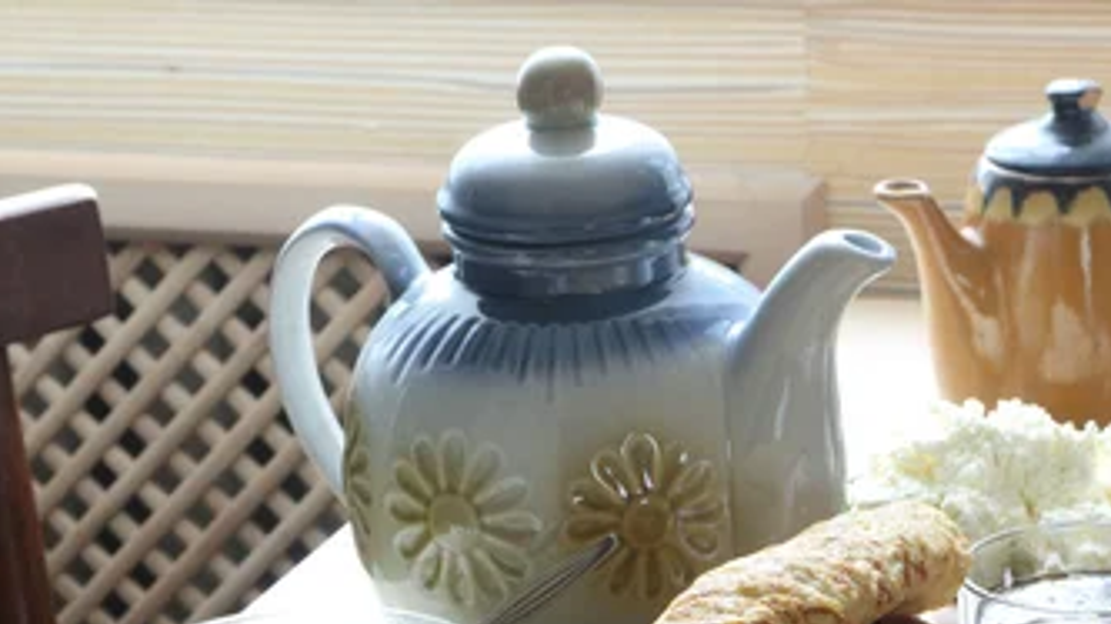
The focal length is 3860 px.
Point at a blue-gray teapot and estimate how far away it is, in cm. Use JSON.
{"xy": [572, 382], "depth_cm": 143.8}
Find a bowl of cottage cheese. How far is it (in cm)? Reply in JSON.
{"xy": [1049, 475], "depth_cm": 154.4}
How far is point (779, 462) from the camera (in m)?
1.449
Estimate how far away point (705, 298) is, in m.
1.458
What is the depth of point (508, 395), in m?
1.444
